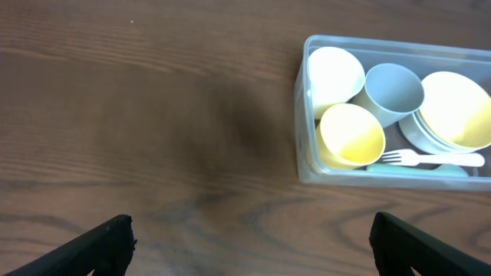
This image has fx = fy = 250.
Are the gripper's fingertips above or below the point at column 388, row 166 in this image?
below
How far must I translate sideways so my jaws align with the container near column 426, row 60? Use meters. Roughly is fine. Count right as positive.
+0.25
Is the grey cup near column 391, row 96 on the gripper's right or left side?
right
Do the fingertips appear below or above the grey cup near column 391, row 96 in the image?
below
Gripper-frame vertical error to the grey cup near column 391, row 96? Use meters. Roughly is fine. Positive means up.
-0.03
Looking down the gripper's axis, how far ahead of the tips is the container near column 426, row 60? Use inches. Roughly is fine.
11
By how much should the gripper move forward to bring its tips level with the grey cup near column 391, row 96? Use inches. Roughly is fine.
11
